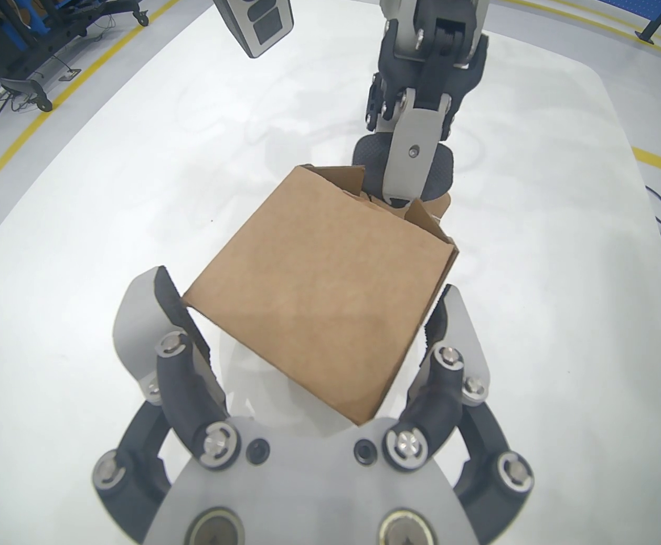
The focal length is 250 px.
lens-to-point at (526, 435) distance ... 15.2 centimetres
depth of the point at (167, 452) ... 13.4 centimetres
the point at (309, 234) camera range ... 10.8 centimetres
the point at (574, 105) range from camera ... 29.8 centimetres
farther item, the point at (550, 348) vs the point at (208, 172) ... The point at (208, 172)
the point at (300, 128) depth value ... 24.5 centimetres
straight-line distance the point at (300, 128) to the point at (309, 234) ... 18.7 centimetres
